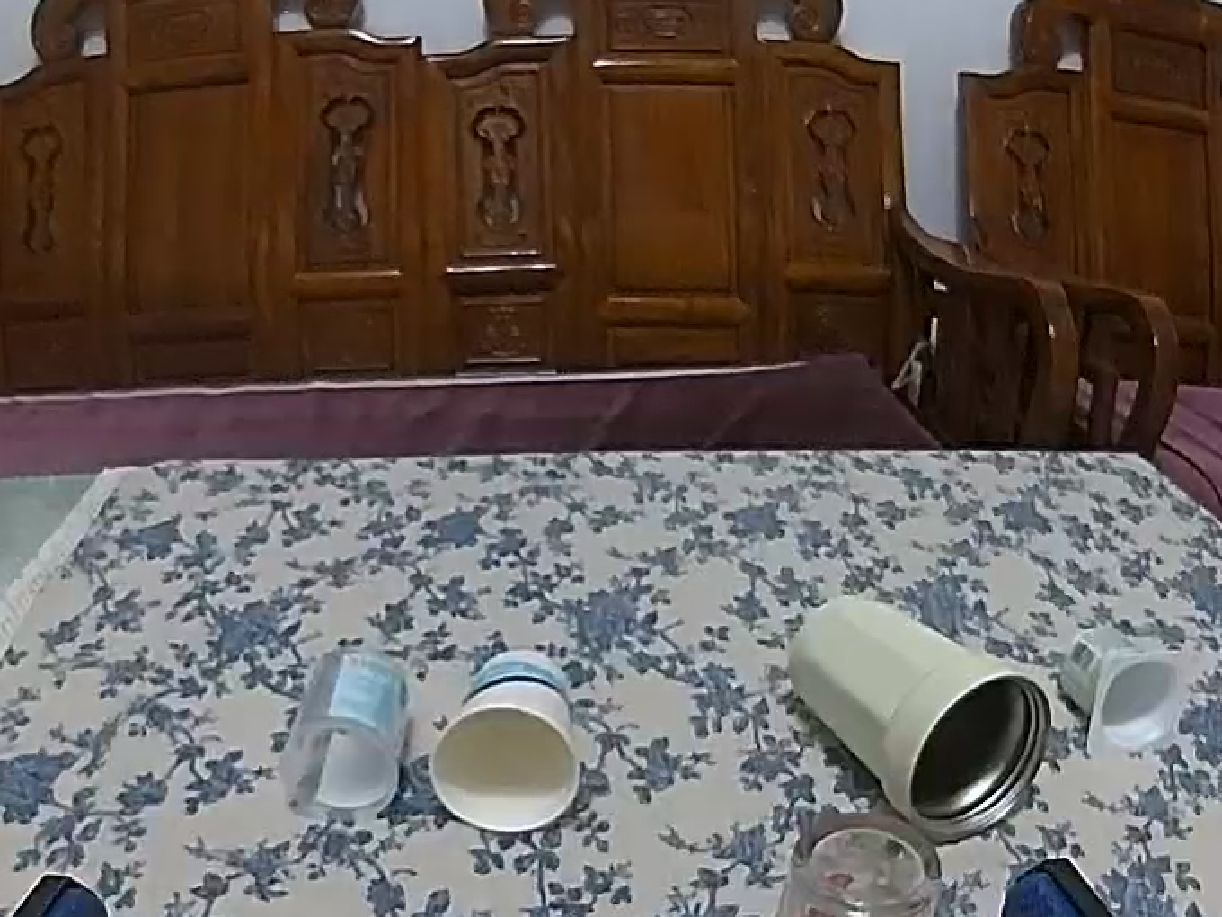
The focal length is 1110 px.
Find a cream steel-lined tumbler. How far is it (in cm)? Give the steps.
Position in the image: (917, 705)
Edges: (877, 781), (948, 638)
Apparent span = √((948 - 877)² + (781 - 638)²) = 160 px
Actual span ≈ 7.7 cm
Distance = focal length · actual span / apparent span = 1110 · 7.7 / 160 = 53.4 cm
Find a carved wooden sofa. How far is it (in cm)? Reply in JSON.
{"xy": [293, 247], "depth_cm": 152.9}
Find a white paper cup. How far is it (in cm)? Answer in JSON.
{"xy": [504, 741], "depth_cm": 51.7}
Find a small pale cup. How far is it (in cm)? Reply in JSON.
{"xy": [1124, 693], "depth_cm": 56.2}
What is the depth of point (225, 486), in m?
0.907
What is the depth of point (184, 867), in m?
0.496
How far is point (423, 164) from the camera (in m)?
1.509
